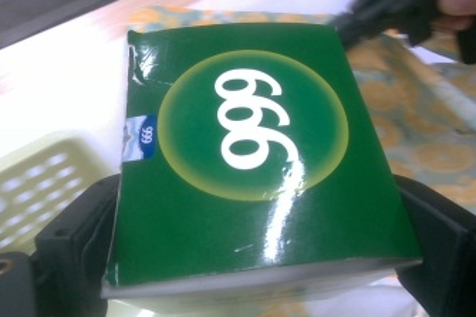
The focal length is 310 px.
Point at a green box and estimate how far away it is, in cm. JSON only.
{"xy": [262, 216], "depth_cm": 6.8}
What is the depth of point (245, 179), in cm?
7.1
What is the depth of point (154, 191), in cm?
7.2
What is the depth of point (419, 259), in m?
0.068
